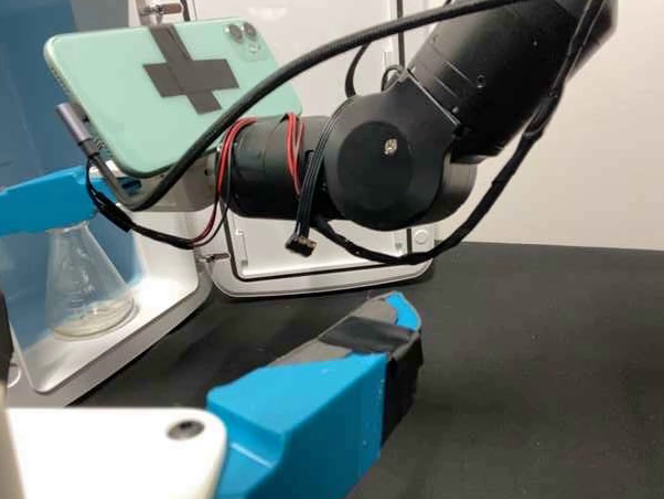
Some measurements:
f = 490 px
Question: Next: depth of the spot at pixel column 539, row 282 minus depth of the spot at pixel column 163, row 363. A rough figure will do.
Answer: It's 8 centimeters farther away.

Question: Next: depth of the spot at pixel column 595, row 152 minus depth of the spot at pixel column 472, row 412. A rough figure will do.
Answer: It's 22 centimeters farther away.

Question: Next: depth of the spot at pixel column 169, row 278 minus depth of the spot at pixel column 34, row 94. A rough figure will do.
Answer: It's 8 centimeters farther away.

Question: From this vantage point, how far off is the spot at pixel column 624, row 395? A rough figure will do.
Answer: Looks like 38 centimeters.

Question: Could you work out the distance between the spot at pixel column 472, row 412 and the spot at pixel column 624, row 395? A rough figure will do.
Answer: roughly 11 centimeters

